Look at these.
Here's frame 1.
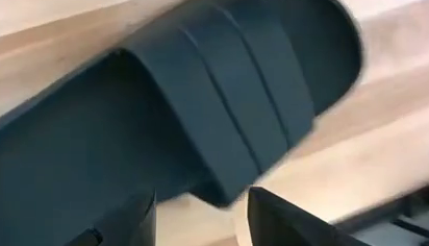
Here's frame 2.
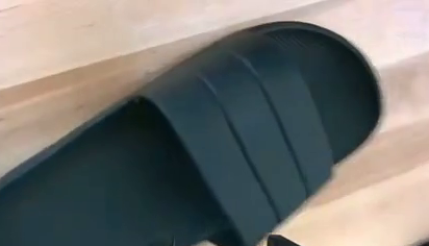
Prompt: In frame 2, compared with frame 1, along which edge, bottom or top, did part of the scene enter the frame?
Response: Top.

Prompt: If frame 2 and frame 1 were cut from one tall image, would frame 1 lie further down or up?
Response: Down.

